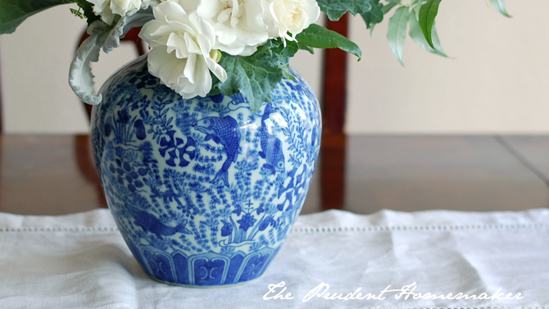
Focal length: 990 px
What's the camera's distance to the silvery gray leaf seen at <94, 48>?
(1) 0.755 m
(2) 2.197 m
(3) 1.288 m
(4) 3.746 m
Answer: 1
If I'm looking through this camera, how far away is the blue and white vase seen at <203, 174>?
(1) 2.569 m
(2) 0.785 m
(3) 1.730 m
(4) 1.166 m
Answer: 2
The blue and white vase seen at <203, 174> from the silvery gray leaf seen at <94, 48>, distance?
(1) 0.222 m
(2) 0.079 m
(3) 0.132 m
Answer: 3
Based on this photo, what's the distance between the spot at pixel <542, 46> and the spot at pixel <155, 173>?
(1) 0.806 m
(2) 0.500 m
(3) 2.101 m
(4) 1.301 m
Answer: 4
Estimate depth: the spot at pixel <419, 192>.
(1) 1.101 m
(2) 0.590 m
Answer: 1
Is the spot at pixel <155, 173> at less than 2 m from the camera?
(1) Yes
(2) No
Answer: 1
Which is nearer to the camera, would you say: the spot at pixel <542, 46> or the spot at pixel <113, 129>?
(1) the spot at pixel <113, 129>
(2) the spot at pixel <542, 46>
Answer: 1
